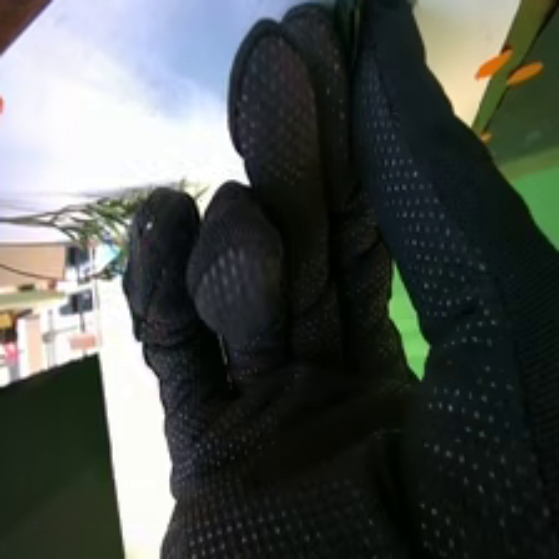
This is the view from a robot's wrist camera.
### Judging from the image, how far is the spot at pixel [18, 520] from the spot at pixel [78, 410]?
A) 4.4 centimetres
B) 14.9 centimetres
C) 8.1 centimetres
B)

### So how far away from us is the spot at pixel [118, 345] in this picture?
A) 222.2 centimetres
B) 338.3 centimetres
B)

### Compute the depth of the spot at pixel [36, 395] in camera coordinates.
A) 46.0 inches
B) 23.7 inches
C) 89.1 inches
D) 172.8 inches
B)

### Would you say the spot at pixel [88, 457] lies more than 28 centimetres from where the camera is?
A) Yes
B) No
A)

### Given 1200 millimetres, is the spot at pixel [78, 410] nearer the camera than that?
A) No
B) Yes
B)

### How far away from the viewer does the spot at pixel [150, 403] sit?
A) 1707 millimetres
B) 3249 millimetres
B)

